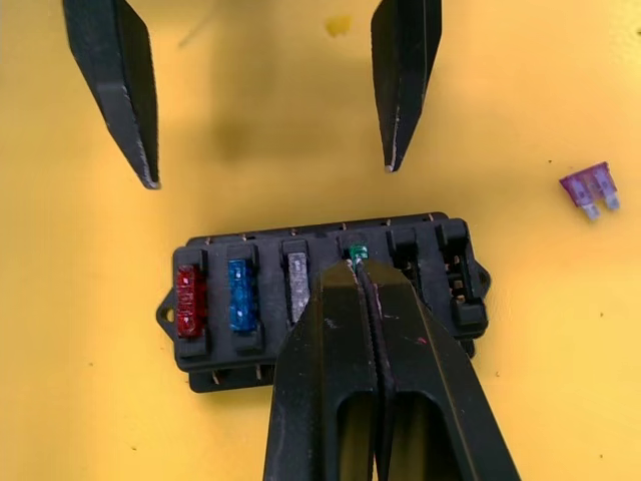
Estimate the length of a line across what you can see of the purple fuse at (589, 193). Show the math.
Physical span ≈ 1.8 cm
Endpoints: (573, 201), (614, 183)
Span in pixels = √((614 - 573)² + (201 - 183)²) = 45 px
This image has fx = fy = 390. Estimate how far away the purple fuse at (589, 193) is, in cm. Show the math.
Distance from the camera = focal length · physical span / span in pixels = 390 · 1.8 / 45 = 15.6 cm
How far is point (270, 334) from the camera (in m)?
0.109
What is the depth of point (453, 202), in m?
0.147
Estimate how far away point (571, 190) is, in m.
0.146
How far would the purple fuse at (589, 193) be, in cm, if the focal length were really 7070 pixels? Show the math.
Distance from the camera = focal length · physical span / span in pixels = 7070 · 1.8 / 45 = 282.8 cm
